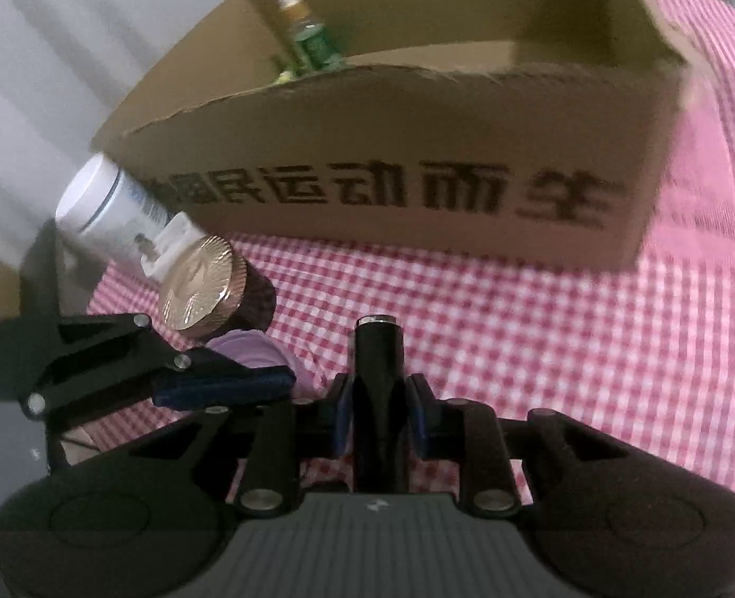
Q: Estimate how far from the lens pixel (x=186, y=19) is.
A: Maybe 922 millimetres.
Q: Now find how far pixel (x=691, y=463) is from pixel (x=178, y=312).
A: It's about 272 millimetres.
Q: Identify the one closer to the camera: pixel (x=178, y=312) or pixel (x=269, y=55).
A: Going with pixel (x=178, y=312).
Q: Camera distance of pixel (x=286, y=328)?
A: It's about 221 millimetres away.
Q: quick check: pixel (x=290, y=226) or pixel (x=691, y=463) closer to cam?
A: It looks like pixel (x=691, y=463) is nearer.
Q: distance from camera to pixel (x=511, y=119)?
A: The camera is 100 millimetres from pixel (x=511, y=119).
